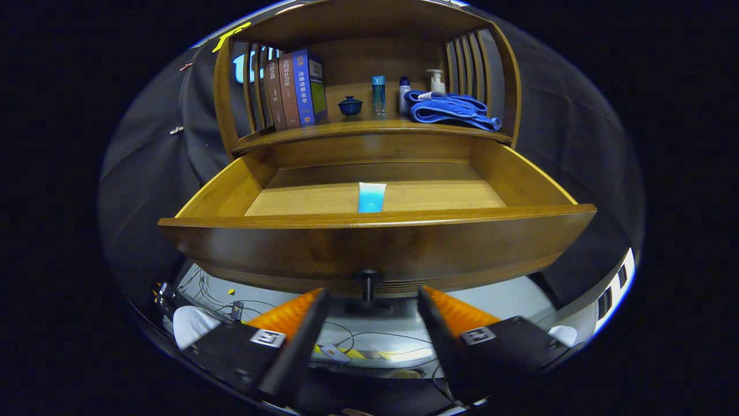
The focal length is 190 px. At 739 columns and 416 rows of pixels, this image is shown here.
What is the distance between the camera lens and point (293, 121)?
1.328ft

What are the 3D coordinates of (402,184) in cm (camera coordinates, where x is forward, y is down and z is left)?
(35.2, -6.9, -5.5)

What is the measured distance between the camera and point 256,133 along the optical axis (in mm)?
337

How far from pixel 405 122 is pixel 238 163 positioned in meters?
0.325

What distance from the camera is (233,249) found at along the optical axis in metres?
0.130

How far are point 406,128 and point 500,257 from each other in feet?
0.798

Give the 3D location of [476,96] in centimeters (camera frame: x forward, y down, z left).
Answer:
(31.2, -33.1, -24.8)

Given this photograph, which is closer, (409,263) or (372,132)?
(409,263)

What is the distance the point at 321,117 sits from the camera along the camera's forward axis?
473 millimetres

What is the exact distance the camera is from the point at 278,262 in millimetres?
137

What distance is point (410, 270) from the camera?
141 mm

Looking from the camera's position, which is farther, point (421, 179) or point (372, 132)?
point (421, 179)

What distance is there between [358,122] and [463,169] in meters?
0.263

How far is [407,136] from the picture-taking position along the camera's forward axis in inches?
14.80

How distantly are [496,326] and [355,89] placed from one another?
0.688m

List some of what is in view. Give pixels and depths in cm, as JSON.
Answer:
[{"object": "towel", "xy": [450, 110], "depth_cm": 27.5}, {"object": "cup", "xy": [350, 106], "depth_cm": 43.1}]

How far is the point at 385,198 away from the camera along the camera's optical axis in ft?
1.039

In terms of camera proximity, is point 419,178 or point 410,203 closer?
point 410,203
